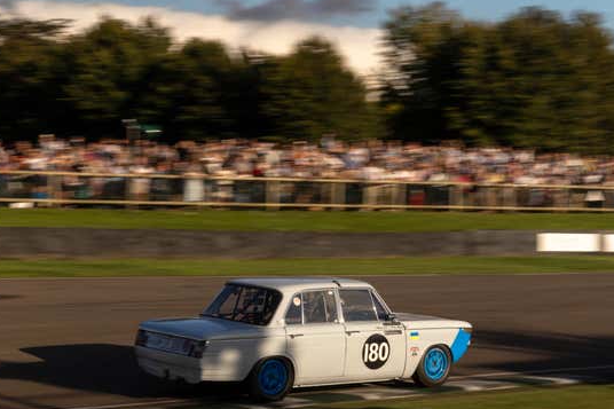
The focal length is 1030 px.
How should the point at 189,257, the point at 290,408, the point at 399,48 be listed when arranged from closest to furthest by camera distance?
1. the point at 290,408
2. the point at 189,257
3. the point at 399,48

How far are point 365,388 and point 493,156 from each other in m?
21.8

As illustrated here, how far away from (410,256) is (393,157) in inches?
170

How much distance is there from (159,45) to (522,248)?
107 ft

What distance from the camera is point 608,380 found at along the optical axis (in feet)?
38.6

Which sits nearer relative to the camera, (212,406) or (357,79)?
(212,406)

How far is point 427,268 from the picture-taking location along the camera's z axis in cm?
2427

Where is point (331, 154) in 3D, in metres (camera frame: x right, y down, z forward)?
(0.68, -1.40, 28.67)

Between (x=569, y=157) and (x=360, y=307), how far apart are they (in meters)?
25.0

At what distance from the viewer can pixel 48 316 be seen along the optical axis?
14.9 metres

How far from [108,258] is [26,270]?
251 centimetres

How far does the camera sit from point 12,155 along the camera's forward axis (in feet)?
82.4

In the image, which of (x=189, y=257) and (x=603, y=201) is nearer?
(x=189, y=257)

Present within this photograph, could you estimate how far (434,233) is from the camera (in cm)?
2668

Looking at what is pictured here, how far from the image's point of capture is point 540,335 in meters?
15.5

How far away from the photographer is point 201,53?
5316 centimetres

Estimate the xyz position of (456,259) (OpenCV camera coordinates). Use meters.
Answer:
(3.87, 1.42, 26.69)

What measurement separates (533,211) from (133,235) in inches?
555

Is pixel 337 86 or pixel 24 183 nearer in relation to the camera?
pixel 24 183

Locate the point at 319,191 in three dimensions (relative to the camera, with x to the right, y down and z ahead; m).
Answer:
(0.32, -0.34, 27.58)

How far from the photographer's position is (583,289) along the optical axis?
854 inches

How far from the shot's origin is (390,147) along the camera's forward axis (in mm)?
29773

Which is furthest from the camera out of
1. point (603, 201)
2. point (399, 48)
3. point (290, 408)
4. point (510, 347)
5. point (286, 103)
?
point (399, 48)
